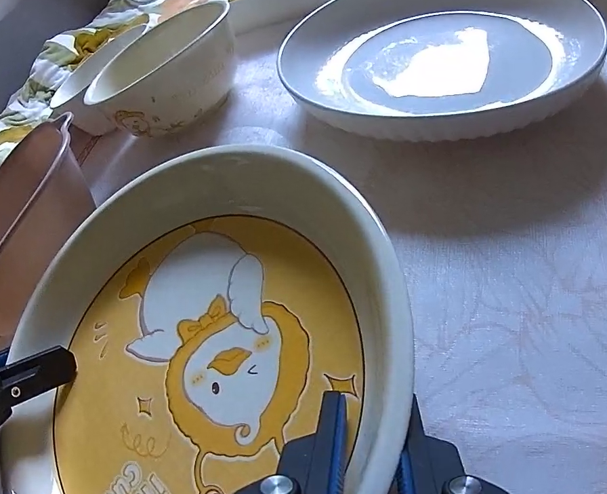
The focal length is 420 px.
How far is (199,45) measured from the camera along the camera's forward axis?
222 mm

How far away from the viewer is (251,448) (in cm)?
12.7

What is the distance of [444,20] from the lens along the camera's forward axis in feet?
0.797

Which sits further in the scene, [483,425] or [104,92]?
[104,92]

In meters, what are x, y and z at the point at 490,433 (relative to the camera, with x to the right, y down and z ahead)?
(0.055, 0.055, 0.106)

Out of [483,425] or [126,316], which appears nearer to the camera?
[483,425]

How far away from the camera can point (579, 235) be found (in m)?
0.130

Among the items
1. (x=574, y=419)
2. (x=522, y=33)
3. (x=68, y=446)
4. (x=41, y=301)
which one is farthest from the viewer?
(x=522, y=33)

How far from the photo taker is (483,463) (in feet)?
0.334

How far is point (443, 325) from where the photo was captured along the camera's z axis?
5.19 inches

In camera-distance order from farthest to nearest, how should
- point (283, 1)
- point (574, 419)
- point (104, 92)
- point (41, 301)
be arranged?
point (283, 1), point (104, 92), point (41, 301), point (574, 419)

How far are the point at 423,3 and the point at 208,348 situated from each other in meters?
0.255

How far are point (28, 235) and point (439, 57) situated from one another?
9.84 inches

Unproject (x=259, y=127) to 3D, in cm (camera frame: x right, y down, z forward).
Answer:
(-2.7, -7.1, 24.1)

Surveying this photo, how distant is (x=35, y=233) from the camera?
193 millimetres

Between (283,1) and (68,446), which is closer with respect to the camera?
(68,446)

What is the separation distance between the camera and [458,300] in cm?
13.5

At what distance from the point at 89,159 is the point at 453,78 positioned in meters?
0.298

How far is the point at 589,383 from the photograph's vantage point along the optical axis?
10.1cm

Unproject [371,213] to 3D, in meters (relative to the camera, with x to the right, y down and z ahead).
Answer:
(0.020, -0.010, 0.123)

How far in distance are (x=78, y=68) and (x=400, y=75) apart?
1.061 feet

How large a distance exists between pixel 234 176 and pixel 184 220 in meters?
0.039

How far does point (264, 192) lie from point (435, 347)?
0.297ft
